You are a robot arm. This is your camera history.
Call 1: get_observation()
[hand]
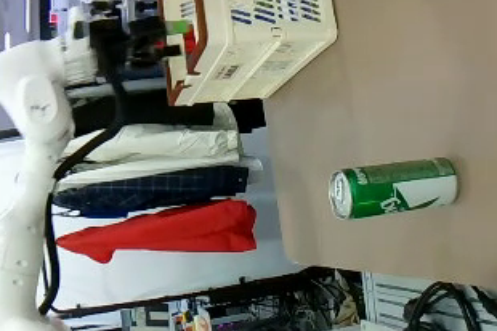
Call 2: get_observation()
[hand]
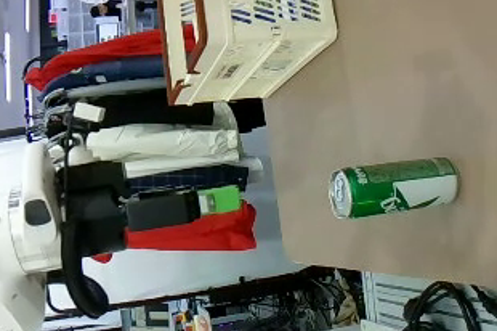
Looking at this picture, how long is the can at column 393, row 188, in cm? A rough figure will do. 14 cm.
